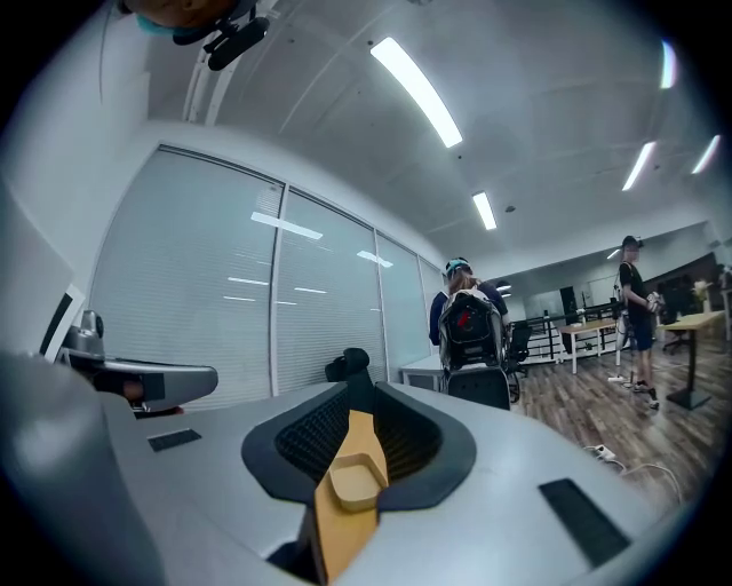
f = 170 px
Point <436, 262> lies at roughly 11 ft from the camera.
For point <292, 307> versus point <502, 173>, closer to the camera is point <292, 307>.
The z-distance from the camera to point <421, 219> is 11 ft.
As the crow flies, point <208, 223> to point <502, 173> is 13 ft.
